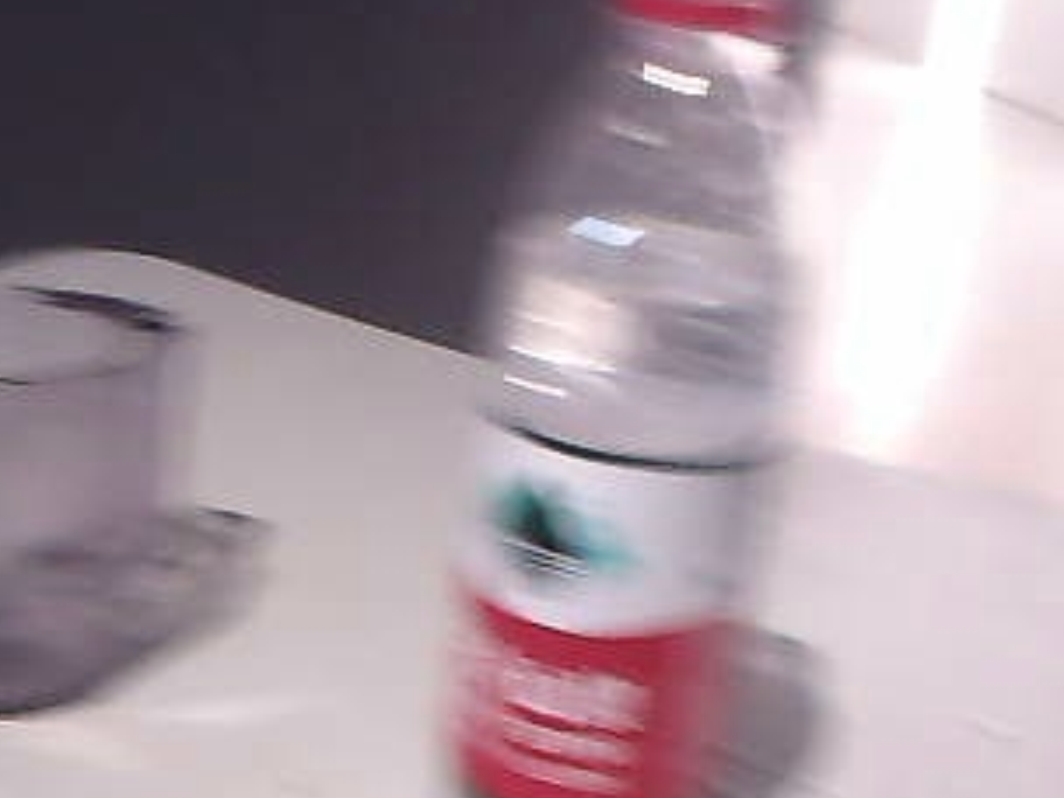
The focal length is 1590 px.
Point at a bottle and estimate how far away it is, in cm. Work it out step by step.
Pixel: (628, 442)
Edge pixels: (484, 419), (769, 455)
Span in pixels = sqrt((769 - 484)^2 + (455 - 419)^2) = 287 px
Actual span ≈ 6.1 cm
Distance from the camera = focal length * actual span / span in pixels = 1590 * 6.1 / 287 = 33.8 cm
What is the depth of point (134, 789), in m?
0.42
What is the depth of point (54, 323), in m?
0.46
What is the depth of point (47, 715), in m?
0.45
